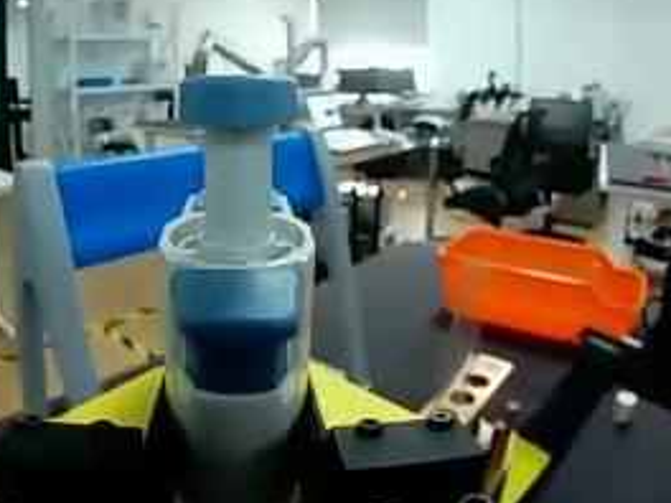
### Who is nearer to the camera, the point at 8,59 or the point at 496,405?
point at 496,405

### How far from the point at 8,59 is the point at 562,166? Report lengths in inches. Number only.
215.6

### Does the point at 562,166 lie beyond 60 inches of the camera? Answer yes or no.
Yes.

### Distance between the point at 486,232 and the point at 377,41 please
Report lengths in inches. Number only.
222.0

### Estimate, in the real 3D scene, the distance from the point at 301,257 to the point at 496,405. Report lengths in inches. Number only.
20.4

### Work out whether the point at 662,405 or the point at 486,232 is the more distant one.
point at 486,232

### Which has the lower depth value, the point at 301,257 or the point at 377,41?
point at 301,257

